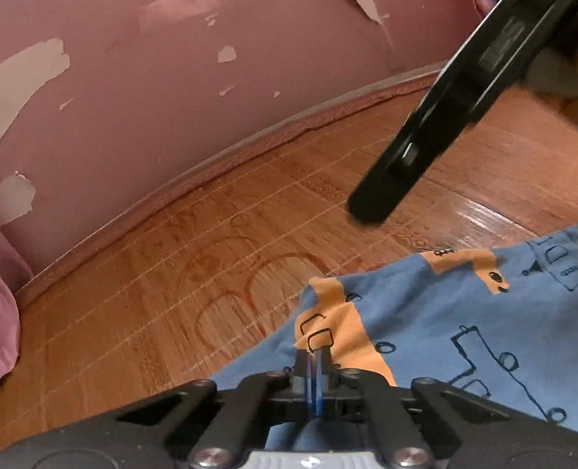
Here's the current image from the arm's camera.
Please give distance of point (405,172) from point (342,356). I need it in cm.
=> 9.5 centimetres.
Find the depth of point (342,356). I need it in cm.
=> 16.3 centimetres.
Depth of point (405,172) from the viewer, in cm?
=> 12.5 centimetres.
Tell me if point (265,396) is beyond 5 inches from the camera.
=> No.
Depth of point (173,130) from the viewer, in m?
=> 0.426 metres.
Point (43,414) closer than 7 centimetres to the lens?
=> No.
